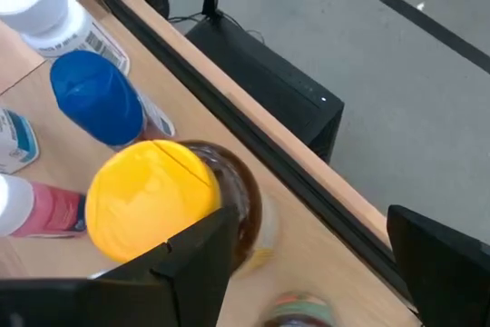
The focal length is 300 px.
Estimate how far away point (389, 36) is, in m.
1.300
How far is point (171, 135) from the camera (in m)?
0.238
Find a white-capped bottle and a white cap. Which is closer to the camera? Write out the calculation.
White-capped bottle: at (57, 27), depth ~ 21.2 cm
White cap: at (16, 193), depth ~ 17.9 cm
Depths: 17.9 < 21.2
Closer: white cap
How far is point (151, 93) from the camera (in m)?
0.277
